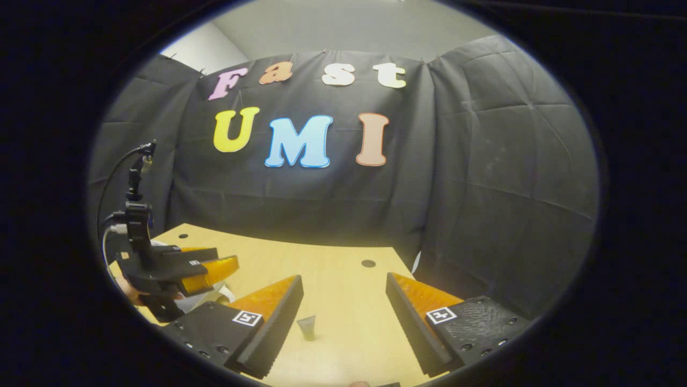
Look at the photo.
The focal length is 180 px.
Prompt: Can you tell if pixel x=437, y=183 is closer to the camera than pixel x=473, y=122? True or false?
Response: false

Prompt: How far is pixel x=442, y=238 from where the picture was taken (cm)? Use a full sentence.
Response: Pixel x=442, y=238 is at a depth of 75.9 cm.

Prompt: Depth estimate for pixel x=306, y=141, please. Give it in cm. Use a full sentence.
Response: Looking through the camera, pixel x=306, y=141 is about 76.5 cm away.

